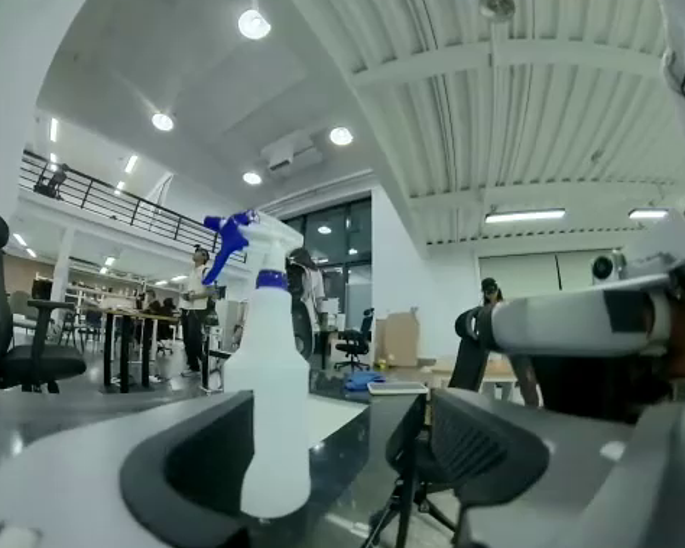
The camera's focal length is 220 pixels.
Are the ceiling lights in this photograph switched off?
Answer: No, they are on.
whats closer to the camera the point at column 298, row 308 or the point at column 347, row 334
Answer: the point at column 298, row 308
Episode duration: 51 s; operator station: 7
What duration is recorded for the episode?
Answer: The recorded episode duration is 51 s.
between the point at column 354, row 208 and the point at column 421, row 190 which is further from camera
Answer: the point at column 354, row 208
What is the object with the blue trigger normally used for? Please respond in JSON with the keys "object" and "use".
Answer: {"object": "spray bottle", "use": "spraying liquids such as water or cleaning solution"}
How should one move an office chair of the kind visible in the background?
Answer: Roll it slowly, clear of obstacles.
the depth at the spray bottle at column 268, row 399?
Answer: ~0.15 meters
